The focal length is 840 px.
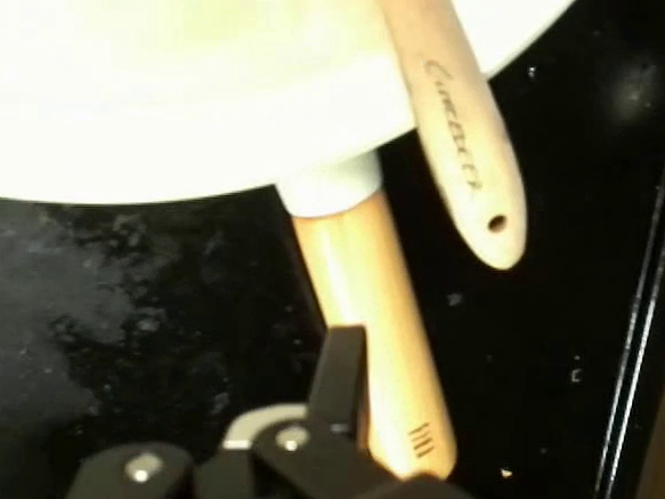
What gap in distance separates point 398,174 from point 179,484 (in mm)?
221

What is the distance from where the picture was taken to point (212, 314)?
1.074ft

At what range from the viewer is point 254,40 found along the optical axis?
0.789 feet

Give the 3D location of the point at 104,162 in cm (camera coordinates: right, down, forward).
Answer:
(-5.6, -2.1, 22.0)

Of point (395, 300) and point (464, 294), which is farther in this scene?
point (464, 294)

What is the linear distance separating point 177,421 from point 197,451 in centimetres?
2.0

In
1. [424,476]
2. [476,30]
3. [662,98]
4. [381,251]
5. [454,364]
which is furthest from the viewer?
[454,364]

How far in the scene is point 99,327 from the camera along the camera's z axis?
317 millimetres

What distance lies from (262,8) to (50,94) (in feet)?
0.198

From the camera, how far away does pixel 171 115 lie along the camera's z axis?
0.234 meters

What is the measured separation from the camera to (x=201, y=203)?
0.990ft

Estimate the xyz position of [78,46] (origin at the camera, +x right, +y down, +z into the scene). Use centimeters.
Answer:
(-6.6, -5.3, 23.3)

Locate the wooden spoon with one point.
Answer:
(439, 81)

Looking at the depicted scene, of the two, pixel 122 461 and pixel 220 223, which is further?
pixel 220 223

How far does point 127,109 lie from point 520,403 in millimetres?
250

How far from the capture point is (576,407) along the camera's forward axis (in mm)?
416

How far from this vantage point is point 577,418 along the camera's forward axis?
0.421 m

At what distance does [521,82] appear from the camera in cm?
30.9
